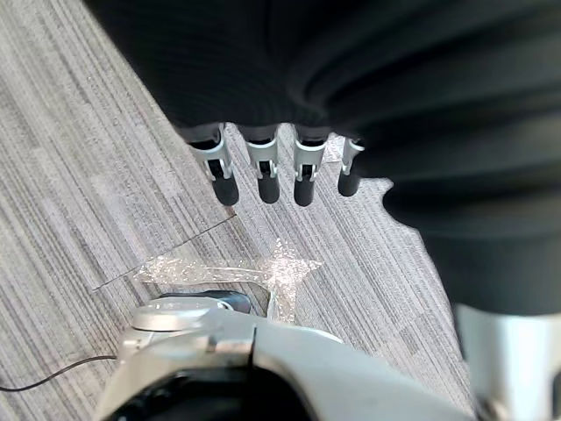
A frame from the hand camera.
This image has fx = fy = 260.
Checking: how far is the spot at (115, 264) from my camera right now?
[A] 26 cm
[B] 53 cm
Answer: B
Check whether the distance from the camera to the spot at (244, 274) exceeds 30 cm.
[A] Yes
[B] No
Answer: A
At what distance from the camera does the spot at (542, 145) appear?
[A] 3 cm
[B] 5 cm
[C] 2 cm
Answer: B
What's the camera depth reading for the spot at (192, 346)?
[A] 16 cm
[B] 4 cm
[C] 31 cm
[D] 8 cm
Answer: A
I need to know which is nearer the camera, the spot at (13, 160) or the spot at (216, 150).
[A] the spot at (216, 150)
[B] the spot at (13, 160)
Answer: A
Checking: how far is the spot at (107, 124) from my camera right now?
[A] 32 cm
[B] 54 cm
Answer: B
